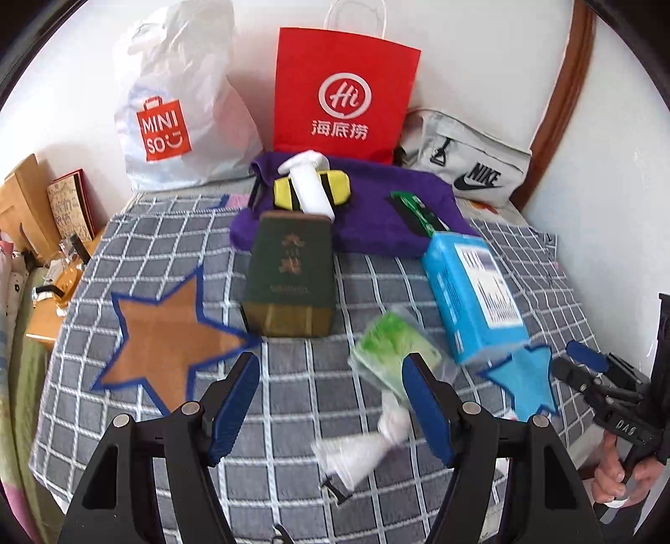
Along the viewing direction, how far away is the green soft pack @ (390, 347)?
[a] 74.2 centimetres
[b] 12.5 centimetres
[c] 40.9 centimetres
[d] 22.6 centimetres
d
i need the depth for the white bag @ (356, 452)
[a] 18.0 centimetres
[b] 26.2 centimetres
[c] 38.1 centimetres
a
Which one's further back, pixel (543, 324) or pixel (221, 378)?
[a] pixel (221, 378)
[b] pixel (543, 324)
b
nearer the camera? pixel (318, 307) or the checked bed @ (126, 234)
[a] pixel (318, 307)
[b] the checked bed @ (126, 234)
a
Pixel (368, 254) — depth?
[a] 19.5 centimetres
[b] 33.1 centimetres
b
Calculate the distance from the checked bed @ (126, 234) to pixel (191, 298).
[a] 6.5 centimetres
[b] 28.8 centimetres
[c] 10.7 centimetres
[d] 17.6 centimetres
d
